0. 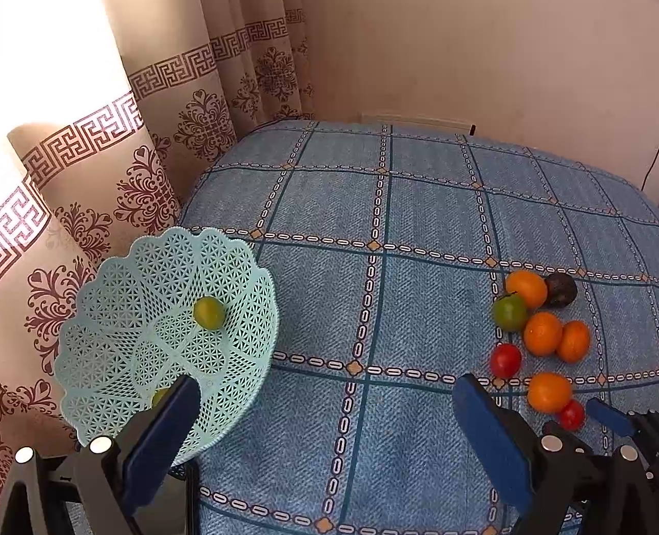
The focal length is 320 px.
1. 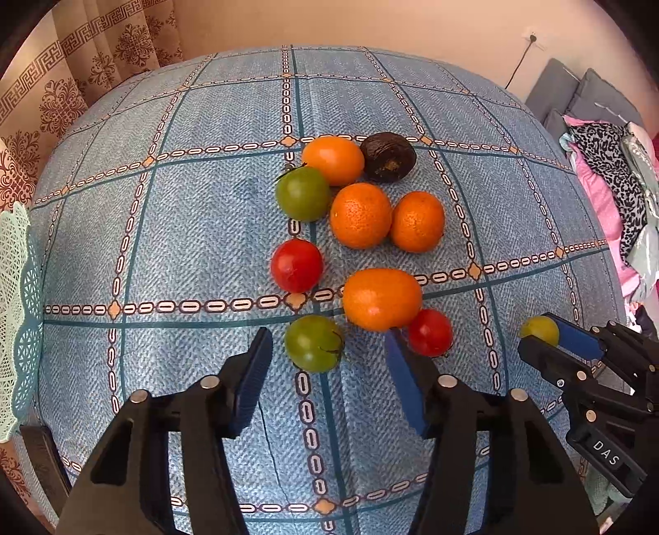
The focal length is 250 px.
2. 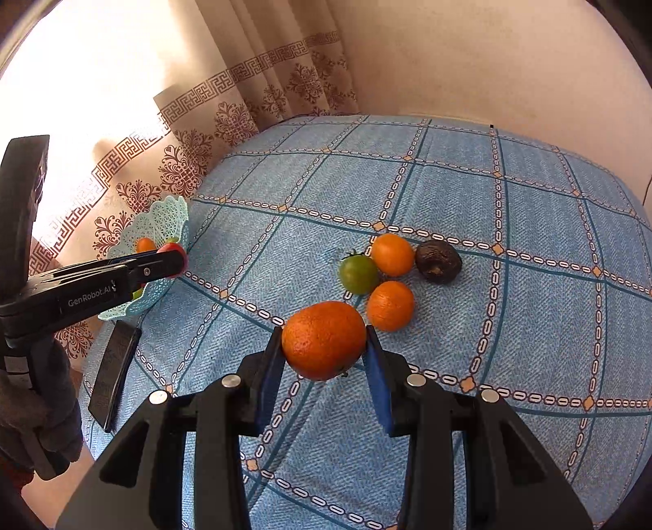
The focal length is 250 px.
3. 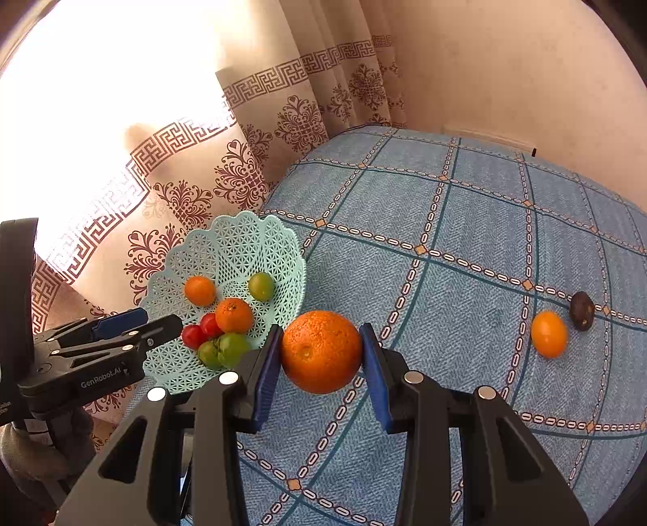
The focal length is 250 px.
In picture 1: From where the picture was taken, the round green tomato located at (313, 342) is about 111 mm away.
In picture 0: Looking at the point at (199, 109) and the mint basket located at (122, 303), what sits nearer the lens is the mint basket located at (122, 303).
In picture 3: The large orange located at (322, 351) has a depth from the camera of 96 mm.
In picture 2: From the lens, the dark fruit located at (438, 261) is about 185 mm away.
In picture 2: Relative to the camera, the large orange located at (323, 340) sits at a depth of 95 mm.
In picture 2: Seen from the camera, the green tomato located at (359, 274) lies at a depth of 203 mm.
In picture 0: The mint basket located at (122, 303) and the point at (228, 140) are 346 mm apart.
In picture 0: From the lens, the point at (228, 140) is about 499 mm away.
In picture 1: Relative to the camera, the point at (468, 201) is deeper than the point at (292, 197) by 41 mm.
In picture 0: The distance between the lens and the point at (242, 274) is 269 mm.
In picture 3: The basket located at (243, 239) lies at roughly 293 mm from the camera.
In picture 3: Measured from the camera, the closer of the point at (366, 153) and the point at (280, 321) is the point at (280, 321).
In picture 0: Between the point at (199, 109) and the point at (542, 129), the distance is 1134 mm.
